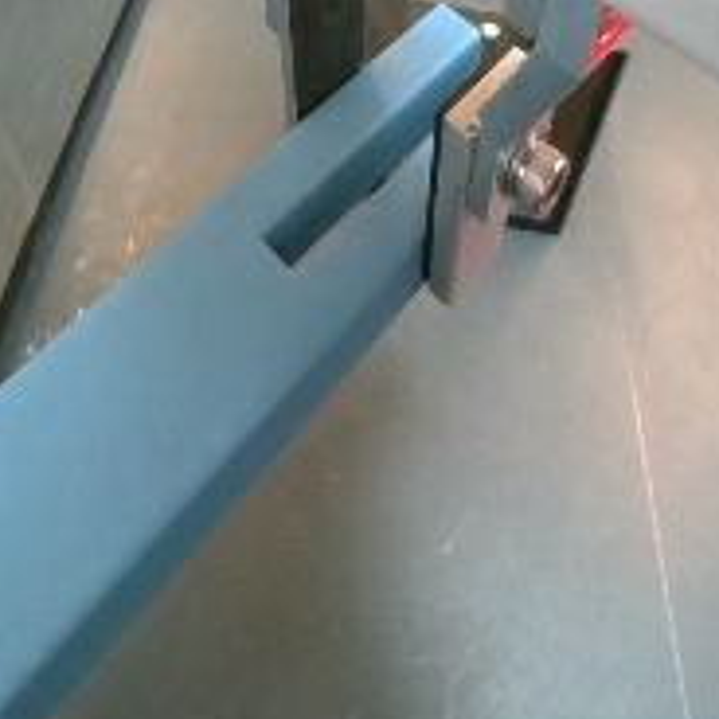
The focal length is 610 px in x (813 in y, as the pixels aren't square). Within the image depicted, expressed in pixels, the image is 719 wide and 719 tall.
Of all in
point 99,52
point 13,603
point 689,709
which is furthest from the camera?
point 99,52

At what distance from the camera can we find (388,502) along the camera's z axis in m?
0.22

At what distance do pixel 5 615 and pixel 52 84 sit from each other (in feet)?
0.71

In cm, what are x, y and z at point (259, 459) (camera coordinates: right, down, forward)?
(-2.0, 1.5, 12.3)

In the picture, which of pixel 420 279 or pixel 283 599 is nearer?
pixel 420 279

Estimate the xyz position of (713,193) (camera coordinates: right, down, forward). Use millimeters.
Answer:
(179, -63, 302)

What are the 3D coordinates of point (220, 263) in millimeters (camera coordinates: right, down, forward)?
(-31, -16, 134)

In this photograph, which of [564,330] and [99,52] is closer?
[564,330]

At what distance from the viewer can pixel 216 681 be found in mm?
190

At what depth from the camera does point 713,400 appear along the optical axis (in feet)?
0.82

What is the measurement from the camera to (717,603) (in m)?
0.21

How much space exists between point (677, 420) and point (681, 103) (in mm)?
161

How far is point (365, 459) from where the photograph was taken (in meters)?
0.23

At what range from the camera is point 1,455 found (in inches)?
4.46

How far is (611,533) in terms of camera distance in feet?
0.73

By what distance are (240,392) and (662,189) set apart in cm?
26.0

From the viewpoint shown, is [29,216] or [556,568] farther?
[29,216]

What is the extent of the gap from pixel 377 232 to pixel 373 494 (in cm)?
9.8

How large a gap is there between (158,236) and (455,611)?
0.541 feet

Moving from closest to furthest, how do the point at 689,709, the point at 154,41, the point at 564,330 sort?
the point at 689,709
the point at 564,330
the point at 154,41

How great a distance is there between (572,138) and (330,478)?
0.15 m

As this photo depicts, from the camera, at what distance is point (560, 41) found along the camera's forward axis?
0.365 feet

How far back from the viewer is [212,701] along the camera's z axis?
7.37 inches
